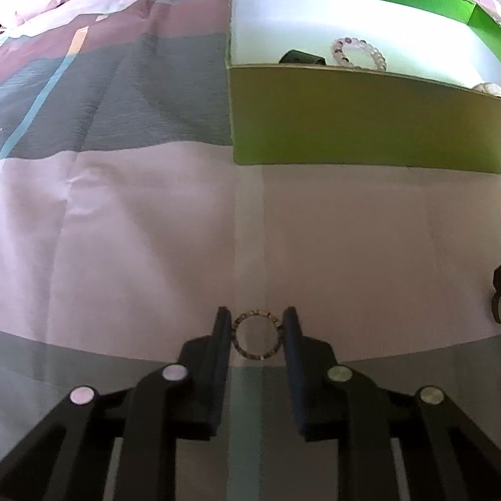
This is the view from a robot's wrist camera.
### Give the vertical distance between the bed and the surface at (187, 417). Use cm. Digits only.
7.0

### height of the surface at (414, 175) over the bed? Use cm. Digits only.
0.0

